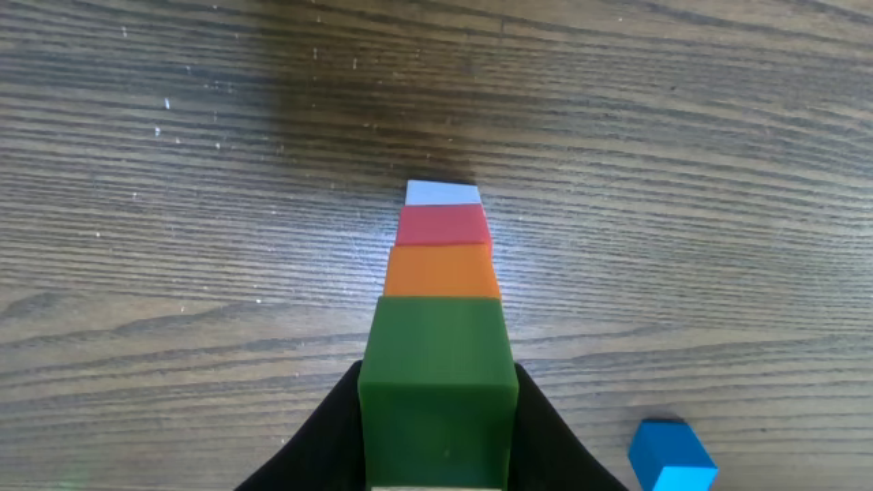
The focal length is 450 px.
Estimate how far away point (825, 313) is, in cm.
19.3
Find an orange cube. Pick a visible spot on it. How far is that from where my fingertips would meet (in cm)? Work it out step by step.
Where the fingertips would meet: at (435, 387), depth ≈ 9.9 cm
Orange cube: at (431, 270), depth ≈ 10.7 cm
Forward = object depth - fingertip depth = 10.7 - 9.9 = 0.8 cm
Right of the fingertips ≈ -0.1 cm
Down from the fingertips ≈ -2.6 cm
Distance = √(forward² + right² + down²) = √(0.8² + (-0.1)² + (-2.6)²) = 2.7 cm
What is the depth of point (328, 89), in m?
0.149
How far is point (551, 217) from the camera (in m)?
0.171
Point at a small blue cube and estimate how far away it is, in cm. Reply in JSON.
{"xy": [674, 465], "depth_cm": 19.9}
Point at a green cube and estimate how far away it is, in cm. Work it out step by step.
Position in the image: (438, 382)
Opposite edges: (359, 392), (516, 392)
Span in pixels = 516 - 359 = 157 px
Actual span ≈ 2.8 cm
Depth = focal length × actual span / span in pixels = 450 × 2.8 / 157 = 8.0 cm
